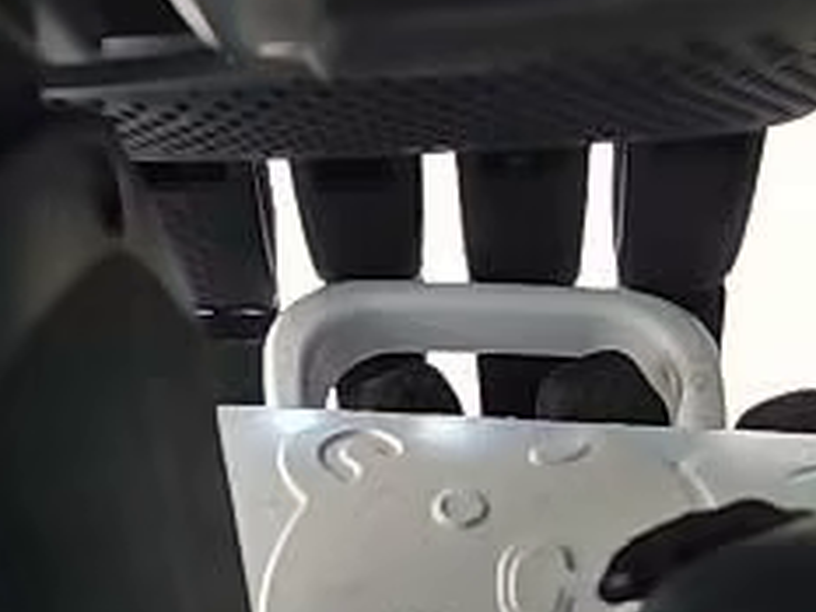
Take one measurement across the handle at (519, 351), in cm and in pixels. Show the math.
True size ≈ 5.6 cm
Edge pixels: (267, 339), (719, 362)
Apparent size = sqrt((719 - 267)^2 + (362 - 339)^2) = 453 px
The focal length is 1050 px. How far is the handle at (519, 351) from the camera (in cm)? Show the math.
Depth = focal length * true size / apparent size = 1050 * 5.6 / 453 = 13.0 cm
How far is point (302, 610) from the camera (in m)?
0.083
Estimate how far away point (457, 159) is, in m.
0.137
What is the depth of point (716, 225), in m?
0.136
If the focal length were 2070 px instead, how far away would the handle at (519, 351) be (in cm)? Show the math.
Depth = focal length * true size / apparent size = 2070 * 5.6 / 453 = 25.6 cm
